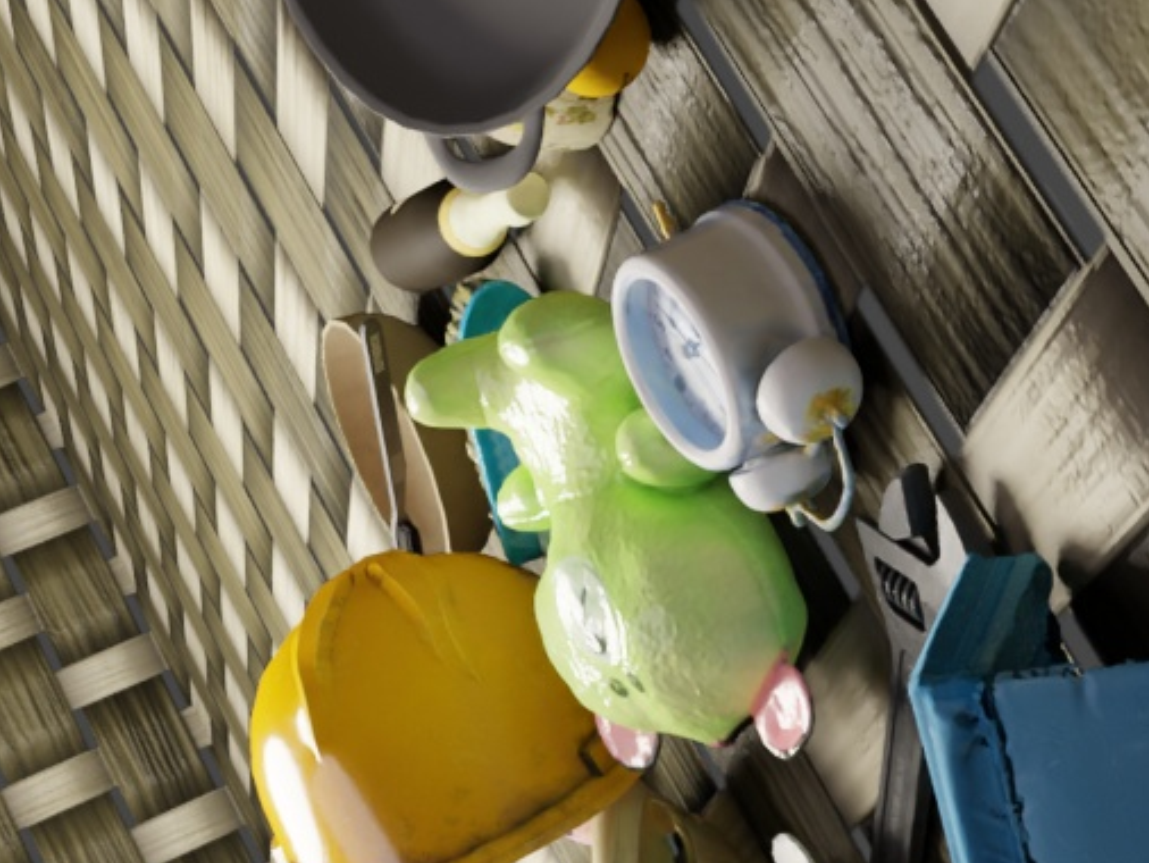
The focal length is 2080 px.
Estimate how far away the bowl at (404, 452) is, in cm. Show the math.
Edges: (367, 312), (439, 553)
Physical span across the view ≈ 13.8 cm
Apparent span = √((439 - 367)² + (553 - 312)²) = 252 px
Distance = focal length · physical span / apparent span = 2080 · 13.8 / 252 = 113.9 cm
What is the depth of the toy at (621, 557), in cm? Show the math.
Edges: (527, 297), (787, 756)
Physical span across the view ≈ 21.1 cm
Apparent span = √((787 - 527)² + (756 - 297)²) = 528 px
Distance = focal length · physical span / apparent span = 2080 · 21.1 / 528 = 83.1 cm
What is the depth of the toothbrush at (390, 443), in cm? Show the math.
Edges: (393, 317), (421, 552)
Physical span across the view ≈ 12.2 cm
Apparent span = √((421 - 393)² + (552 - 317)²) = 237 px
Distance = focal length · physical span / apparent span = 2080 · 12.2 / 237 = 107.1 cm
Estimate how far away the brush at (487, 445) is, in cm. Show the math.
Edges: (497, 278), (512, 565)
Physical span across the view ≈ 13.1 cm
Apparent span = √((512 - 497)² + (565 - 278)²) = 287 px
Distance = focal length · physical span / apparent span = 2080 · 13.1 / 287 = 94.9 cm
